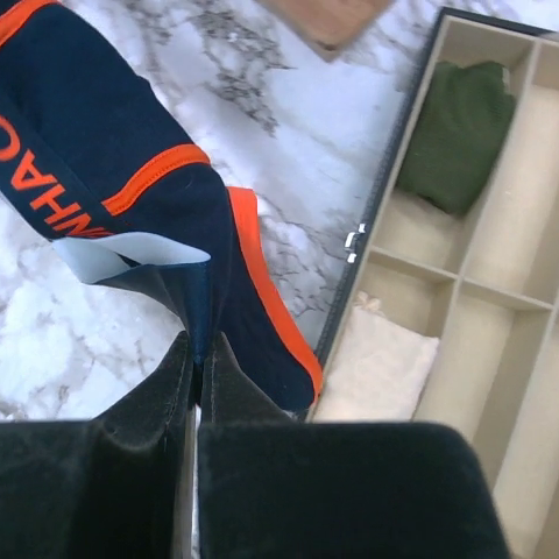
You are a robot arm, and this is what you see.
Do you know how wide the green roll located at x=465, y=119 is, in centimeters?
Roughly 5.4 centimeters.

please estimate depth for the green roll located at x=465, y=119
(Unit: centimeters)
Roughly 29.2 centimeters from the viewpoint.

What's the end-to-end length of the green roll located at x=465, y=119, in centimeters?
I'd guess 10.1 centimeters.

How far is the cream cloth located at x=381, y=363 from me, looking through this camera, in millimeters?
Looks like 284 millimeters.

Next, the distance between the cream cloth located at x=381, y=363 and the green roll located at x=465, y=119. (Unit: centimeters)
16.7 centimeters

